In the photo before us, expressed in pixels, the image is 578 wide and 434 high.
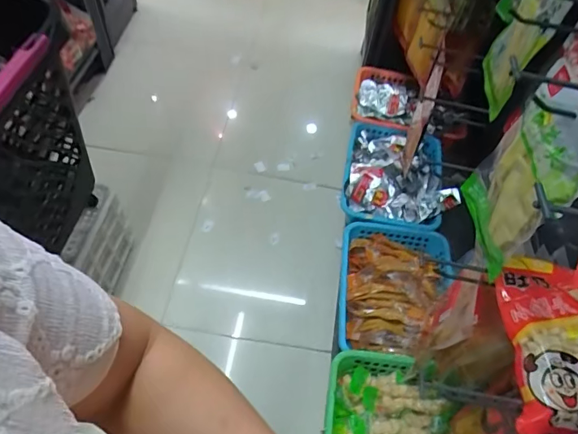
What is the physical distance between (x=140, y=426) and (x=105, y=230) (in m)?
0.97

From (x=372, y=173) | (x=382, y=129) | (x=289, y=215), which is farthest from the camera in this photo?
(x=289, y=215)

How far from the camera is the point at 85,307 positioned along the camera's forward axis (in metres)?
0.25

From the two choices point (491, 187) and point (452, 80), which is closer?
point (491, 187)

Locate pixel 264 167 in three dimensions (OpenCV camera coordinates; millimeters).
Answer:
(-84, -169, 1572)

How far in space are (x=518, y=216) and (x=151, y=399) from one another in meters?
0.47

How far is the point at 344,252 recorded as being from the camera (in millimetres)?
1175

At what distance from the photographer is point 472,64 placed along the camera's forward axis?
1.22m

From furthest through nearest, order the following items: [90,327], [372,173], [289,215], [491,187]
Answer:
[289,215] > [372,173] > [491,187] > [90,327]

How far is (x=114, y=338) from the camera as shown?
0.874ft

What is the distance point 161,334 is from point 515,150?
468 millimetres

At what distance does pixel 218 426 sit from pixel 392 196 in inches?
40.07

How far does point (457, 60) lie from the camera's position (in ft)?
3.93

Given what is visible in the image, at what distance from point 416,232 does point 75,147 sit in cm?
85.7

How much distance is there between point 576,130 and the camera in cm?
45.9

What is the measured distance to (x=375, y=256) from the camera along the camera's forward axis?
3.735ft

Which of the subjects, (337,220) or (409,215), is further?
(337,220)

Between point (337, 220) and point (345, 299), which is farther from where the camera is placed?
point (337, 220)

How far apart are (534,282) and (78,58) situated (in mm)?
1611

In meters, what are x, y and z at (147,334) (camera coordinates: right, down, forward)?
(-0.095, 0.079, 0.307)

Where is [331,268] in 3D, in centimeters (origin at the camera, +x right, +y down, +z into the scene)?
(20.4, 24.3, 212.4)

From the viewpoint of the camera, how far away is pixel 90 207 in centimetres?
115.4

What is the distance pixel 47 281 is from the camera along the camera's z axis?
233 mm
